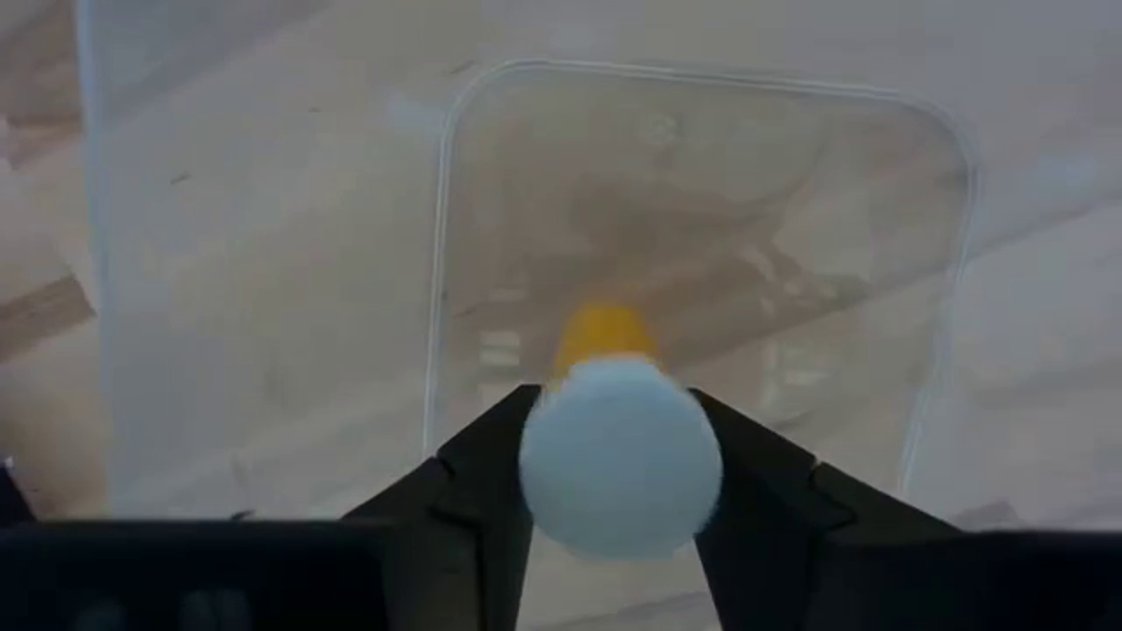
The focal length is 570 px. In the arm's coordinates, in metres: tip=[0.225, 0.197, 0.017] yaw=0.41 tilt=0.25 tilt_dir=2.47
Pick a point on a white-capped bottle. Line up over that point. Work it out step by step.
White-capped bottle: at (619, 453)
Spot straight below the gripper: (618, 420)
Error right in the image ~ 0.001 m
Error up in the image ~ 0.006 m (measured parallel to the ground, though from here the point appears below the landing spot)
Image right, in the arm's axes = (cos(yaw), sin(yaw)) = (cos(0.41), sin(0.41)) = (0.917, 0.399)
Image up, in the arm's axes = (-sin(yaw), cos(yaw)) = (-0.399, 0.917)
Move = error right * image right + error up * image up = 0.001 * (0.917, 0.399) + 0.006 * (-0.399, 0.917) = (-0.001, 0.006) m
Goal = tip + move = (0.225, 0.197) + (-0.001, 0.006) = (0.224, 0.203) m
Distance to move = sqrt((-0.001)**2 + 0.006**2) = 0.006 m
Lined up before moving (within 0.02 m)? 0.006 < 0.02, so yes
